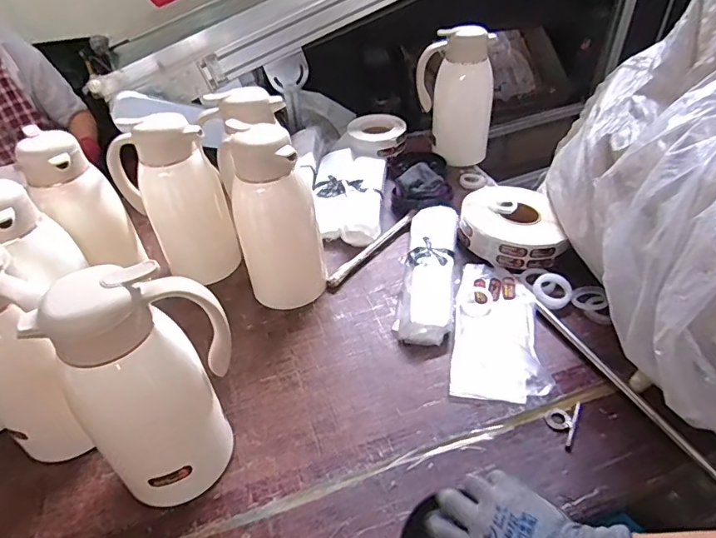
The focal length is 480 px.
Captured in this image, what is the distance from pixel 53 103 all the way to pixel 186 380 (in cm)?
116.1

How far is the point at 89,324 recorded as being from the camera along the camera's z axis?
431 mm

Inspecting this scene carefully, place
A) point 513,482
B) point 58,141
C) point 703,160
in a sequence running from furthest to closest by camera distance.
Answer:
1. point 58,141
2. point 703,160
3. point 513,482

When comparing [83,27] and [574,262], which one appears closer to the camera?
[574,262]

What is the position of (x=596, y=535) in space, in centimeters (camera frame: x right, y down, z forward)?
(20.2, 22.4, 40.9)

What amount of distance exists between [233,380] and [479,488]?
38.5 cm

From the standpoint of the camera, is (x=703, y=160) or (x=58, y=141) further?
(x=58, y=141)

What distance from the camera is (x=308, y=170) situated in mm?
1120

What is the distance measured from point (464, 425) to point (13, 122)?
1319mm

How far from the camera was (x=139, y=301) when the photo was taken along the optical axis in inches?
18.23

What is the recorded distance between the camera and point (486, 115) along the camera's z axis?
3.793 ft

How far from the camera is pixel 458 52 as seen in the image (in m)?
1.067

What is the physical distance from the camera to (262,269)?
80.0cm

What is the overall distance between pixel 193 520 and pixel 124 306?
277 millimetres

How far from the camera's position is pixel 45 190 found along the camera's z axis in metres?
0.733

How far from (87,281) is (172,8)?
1.719 metres

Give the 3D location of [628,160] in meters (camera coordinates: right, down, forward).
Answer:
(0.371, -0.149, 0.664)

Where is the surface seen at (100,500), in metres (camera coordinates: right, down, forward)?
(-0.311, 0.279, 0.586)

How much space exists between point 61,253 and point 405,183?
2.122ft

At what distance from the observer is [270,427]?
2.127 feet

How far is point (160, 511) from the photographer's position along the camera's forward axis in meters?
0.570

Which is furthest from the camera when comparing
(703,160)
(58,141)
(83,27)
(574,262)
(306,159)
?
(83,27)

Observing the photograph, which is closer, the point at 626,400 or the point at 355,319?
the point at 626,400
